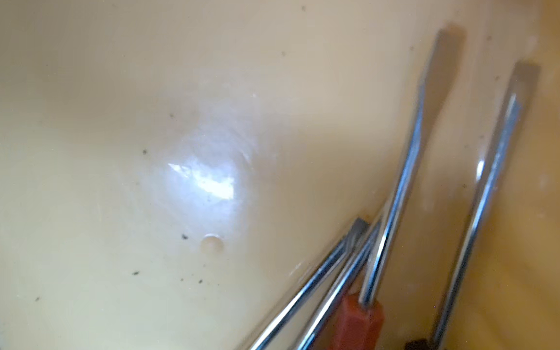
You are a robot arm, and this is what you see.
the screwdriver at 352,340 camera distance (cm): 9
the box at 82,138 distance from viewpoint (cm): 9
the surface at 374,158 z distance from camera (cm): 8
